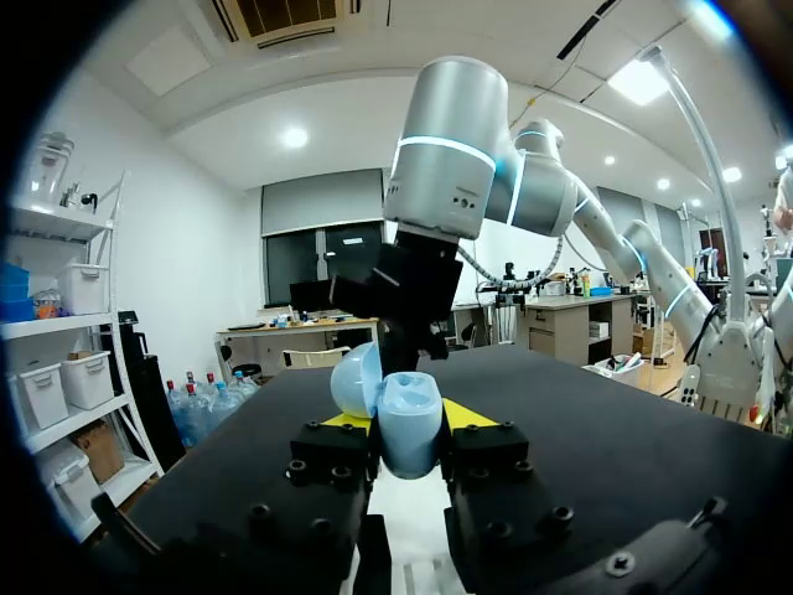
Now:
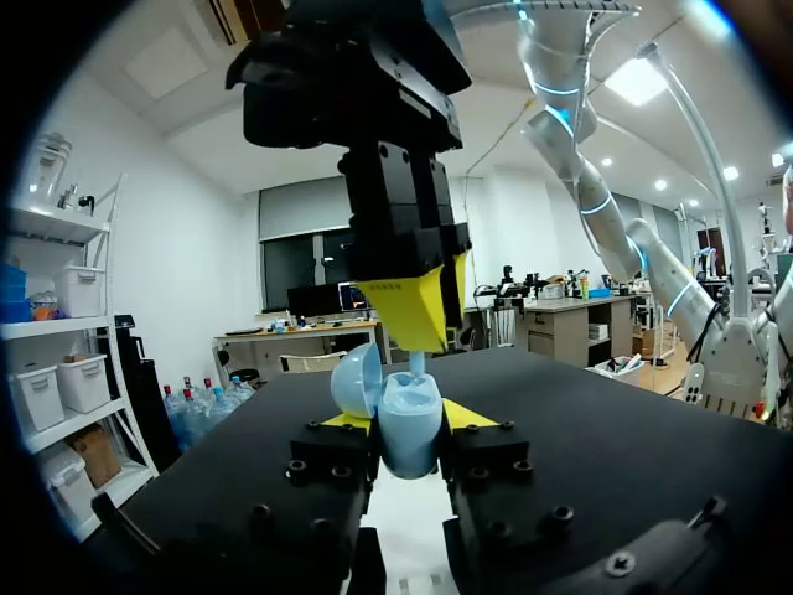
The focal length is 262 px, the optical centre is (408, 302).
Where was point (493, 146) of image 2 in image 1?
hidden
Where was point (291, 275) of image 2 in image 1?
[294, 270]
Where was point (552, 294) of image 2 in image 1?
[553, 291]
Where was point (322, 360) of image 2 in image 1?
[325, 355]
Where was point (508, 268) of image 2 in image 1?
[510, 265]
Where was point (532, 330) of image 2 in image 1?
[533, 327]
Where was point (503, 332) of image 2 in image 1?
[504, 329]
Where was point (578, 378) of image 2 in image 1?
[576, 378]
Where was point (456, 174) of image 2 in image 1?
hidden
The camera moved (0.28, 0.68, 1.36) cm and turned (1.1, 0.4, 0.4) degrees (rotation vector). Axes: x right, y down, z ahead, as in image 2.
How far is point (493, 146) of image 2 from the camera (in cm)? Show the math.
Match in image 1: hidden, so can't triangulate
Depth by eye: about 242.6 cm
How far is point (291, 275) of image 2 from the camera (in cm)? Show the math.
Match in image 1: (294, 270)
Lens distortion: too large to triangulate
Depth by eye: about 298.0 cm
